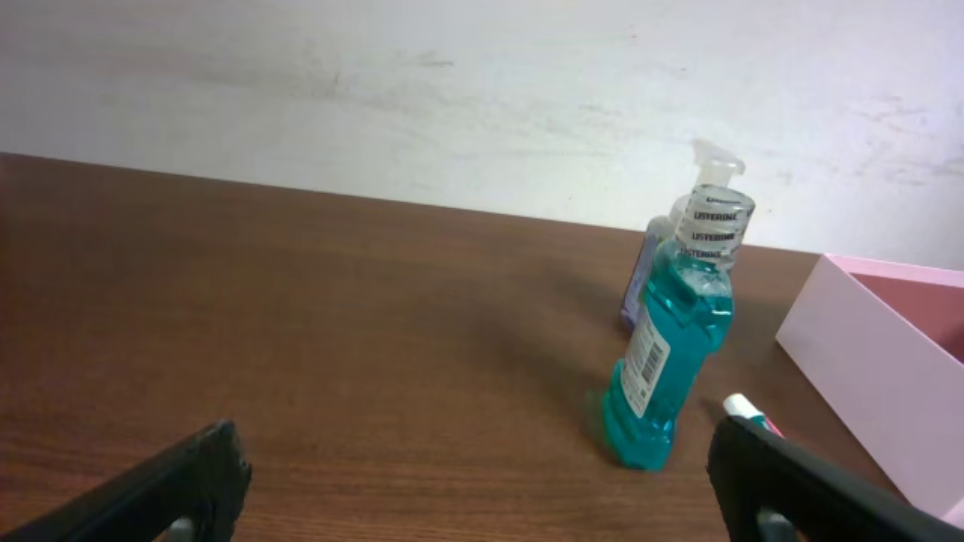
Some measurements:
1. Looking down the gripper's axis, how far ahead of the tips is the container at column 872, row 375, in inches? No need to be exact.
8 inches
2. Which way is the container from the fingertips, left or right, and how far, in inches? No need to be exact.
11 inches to the right
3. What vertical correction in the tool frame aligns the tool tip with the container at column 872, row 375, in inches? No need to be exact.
6 inches down
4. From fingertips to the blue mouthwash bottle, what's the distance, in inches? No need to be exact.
8 inches
